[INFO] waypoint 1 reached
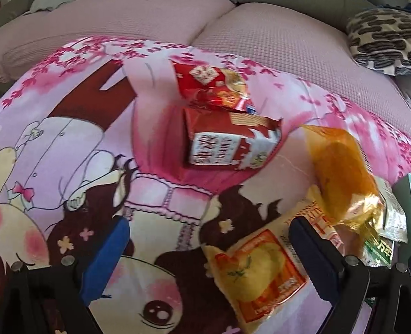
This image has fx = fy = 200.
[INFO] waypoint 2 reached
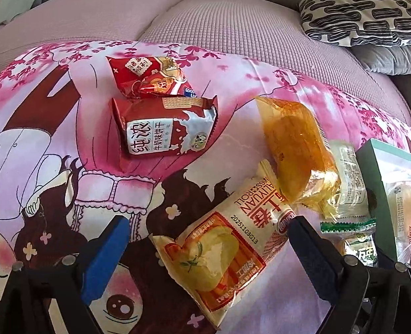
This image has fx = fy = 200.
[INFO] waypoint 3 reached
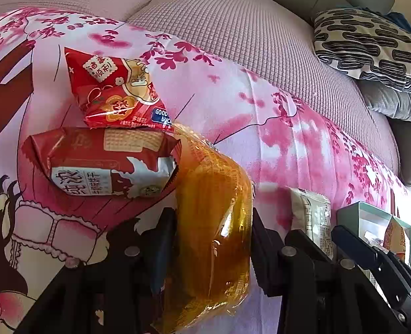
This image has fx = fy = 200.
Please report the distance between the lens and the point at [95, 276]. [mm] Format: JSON {"result_mm": 66}
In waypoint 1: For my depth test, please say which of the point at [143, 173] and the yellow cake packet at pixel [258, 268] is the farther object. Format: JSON {"result": "point at [143, 173]"}
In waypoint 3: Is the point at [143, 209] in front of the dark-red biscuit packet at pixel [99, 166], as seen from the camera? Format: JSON {"result": false}
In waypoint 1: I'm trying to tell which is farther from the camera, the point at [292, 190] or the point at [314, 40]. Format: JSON {"result": "point at [314, 40]"}
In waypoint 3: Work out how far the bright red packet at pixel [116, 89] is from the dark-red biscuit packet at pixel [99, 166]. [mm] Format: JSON {"result_mm": 46}
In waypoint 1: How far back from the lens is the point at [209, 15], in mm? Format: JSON {"result_mm": 437}
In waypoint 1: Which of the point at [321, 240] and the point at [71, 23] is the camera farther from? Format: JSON {"result": "point at [71, 23]"}
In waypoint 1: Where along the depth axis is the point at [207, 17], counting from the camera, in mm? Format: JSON {"result_mm": 425}
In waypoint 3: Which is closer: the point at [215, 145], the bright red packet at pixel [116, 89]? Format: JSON {"result": "bright red packet at pixel [116, 89]"}
